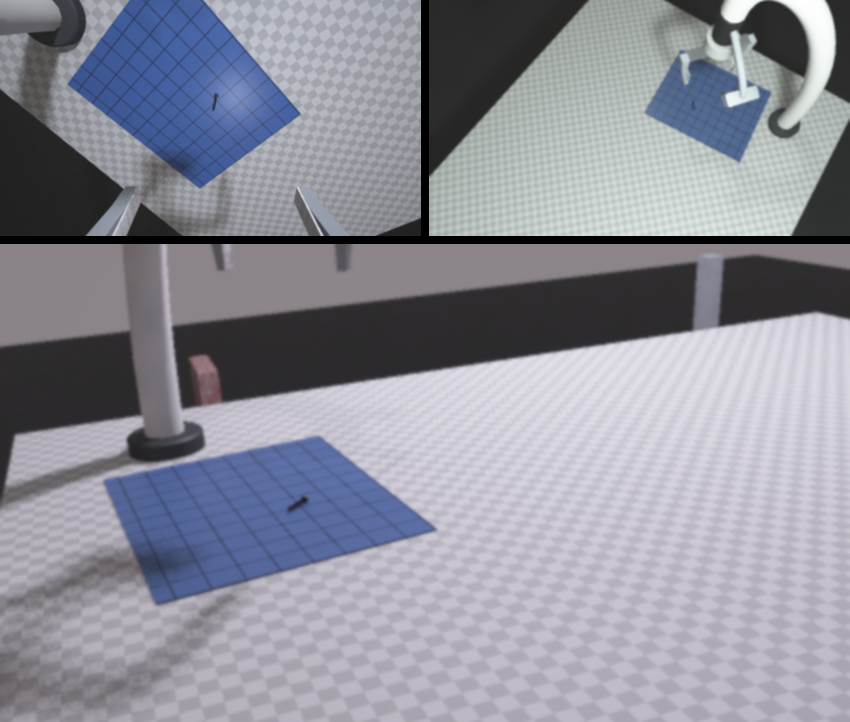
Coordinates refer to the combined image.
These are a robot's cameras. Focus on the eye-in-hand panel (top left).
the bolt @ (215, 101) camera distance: 35.2 centimetres
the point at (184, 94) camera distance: 35.5 centimetres
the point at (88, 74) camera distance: 34.8 centimetres
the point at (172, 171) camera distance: 42.6 centimetres
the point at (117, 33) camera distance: 31.9 centimetres
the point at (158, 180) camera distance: 43.8 centimetres
